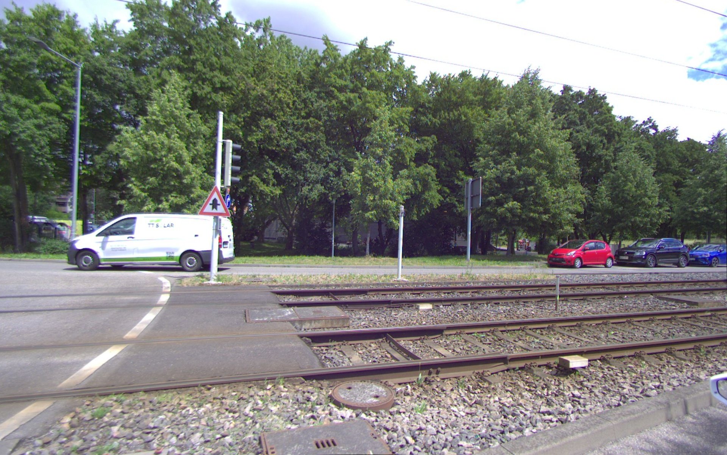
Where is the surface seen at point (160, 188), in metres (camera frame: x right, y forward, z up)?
(-9.60, 17.38, 1.86)

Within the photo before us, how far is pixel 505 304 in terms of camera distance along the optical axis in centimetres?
803

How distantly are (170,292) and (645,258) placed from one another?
23.9 meters

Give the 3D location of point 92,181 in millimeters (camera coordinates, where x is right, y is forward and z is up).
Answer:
(-16897, 22972, 2919)

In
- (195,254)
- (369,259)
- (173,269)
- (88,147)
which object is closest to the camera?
(173,269)

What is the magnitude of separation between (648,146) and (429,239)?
2293cm

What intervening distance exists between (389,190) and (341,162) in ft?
18.0

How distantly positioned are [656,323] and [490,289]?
12.5ft

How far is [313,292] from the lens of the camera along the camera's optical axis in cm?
880

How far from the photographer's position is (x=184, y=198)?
18.4m

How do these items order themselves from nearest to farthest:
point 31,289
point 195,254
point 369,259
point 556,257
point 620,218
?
point 31,289 < point 195,254 < point 369,259 < point 556,257 < point 620,218

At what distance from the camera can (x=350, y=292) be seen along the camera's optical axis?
9.01 metres

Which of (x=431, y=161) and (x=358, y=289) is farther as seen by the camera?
(x=431, y=161)

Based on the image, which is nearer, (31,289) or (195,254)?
(31,289)

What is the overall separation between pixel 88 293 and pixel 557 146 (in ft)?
70.1

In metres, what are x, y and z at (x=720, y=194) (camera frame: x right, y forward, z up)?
(27.56, 28.98, 2.67)

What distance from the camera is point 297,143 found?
2380cm

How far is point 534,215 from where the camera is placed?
69.0 feet

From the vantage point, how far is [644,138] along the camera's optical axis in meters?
35.3

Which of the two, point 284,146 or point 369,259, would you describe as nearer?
point 369,259

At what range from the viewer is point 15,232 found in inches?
844

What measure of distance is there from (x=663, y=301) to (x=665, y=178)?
35.5 m

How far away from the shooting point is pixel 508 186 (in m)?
21.7
